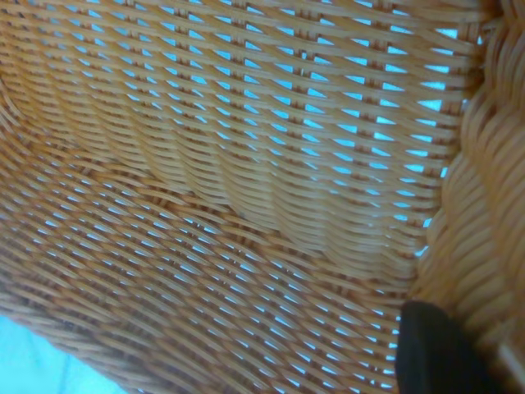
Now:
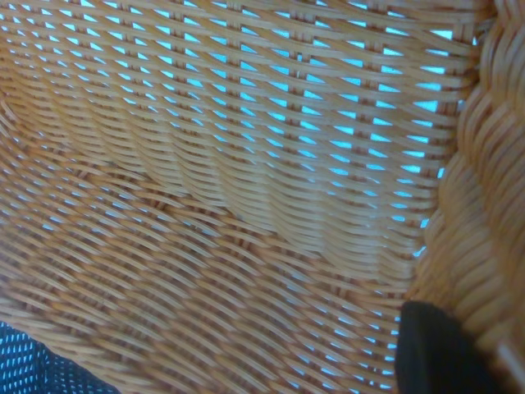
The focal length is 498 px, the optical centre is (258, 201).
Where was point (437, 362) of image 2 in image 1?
on the gripper
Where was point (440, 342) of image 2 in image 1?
on the gripper
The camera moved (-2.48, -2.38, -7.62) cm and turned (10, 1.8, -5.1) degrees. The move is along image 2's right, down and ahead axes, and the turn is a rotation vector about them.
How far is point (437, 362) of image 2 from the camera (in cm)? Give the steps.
Match in image 1: it moves with the camera, so can't triangulate
Depth by eye ~ 9.2 cm
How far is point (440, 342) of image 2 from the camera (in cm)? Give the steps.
Match in image 1: it moves with the camera, so can't triangulate
Depth by eye ~ 9.8 cm
